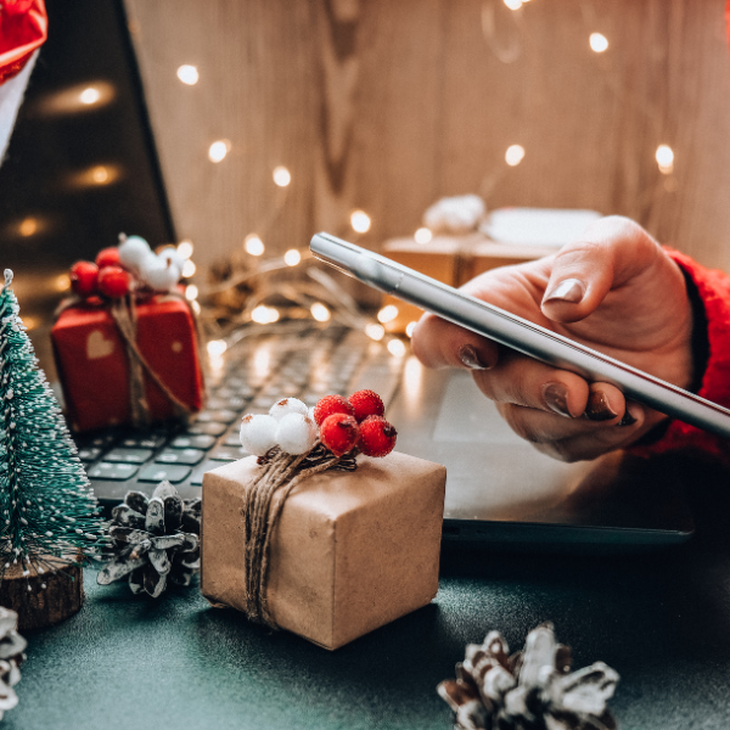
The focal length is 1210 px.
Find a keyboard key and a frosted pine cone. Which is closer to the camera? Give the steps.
Keyboard key: at (164, 472), depth ≈ 39.7 cm
Frosted pine cone: at (153, 540), depth ≈ 34.4 cm
Depths: 34.4 < 39.7
Answer: frosted pine cone
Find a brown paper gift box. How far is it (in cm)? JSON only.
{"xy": [332, 546], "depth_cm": 31.1}
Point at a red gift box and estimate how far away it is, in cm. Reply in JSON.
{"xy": [111, 361], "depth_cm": 44.8}
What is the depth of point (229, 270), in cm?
64.9
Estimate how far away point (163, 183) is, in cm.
60.0
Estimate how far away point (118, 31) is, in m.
0.563
